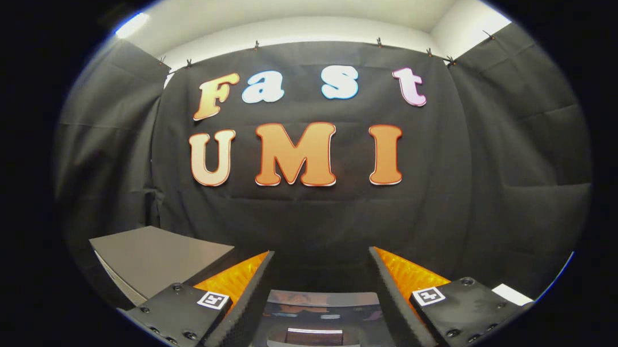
* **the spot at pixel (232, 128) depth (from camera):** 0.86 m
* **the spot at pixel (456, 263) distance from viewpoint:** 0.72 m
* **far object the spot at pixel (348, 297) vs the spot at pixel (342, 91):** the spot at pixel (342, 91)
* **the spot at pixel (381, 160) distance from lens:** 0.81 m
